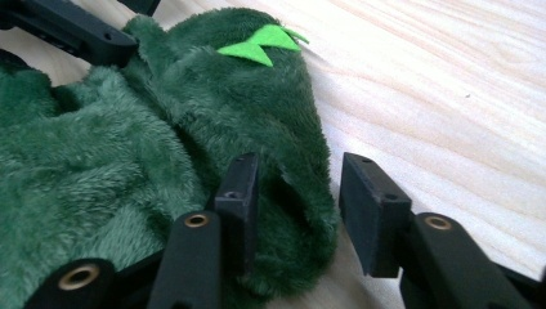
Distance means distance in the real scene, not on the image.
Prompt: Between the spot at pixel 323,247 and the spot at pixel 317,131, how far is it?
Response: 43 mm.

Prompt: How far apart are the spot at pixel 210,66 and the spot at pixel 442,72 in real space, point to point?
Response: 113 mm.

Prompt: Give the depth of the spot at pixel 317,131 relative to the camera.
Response: 108 mm.

Prompt: What's the depth to the spot at pixel 323,247?
Response: 103 mm.

Prompt: Let me know the depth of the spot at pixel 399,228.
Response: 70 mm.

Prompt: distance camera the spot at pixel 335,26
Response: 159 mm.

Prompt: how far is it the spot at pixel 399,228 to the spot at pixel 335,26
Response: 128 mm.

